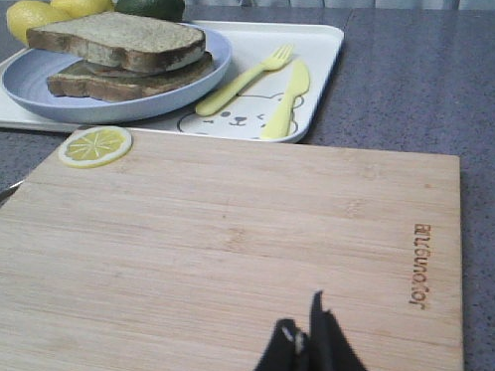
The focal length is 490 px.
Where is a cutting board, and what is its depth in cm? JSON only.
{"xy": [143, 274], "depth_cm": 30.1}
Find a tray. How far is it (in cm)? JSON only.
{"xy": [317, 43], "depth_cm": 58.7}
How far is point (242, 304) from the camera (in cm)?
27.9
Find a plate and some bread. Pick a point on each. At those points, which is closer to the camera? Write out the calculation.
Plate: at (26, 75), depth ≈ 50.3 cm
Bread: at (114, 40), depth ≈ 45.2 cm
Compare the depths: 45.2 < 50.3
Answer: bread
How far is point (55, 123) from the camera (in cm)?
45.2
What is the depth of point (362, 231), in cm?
32.0
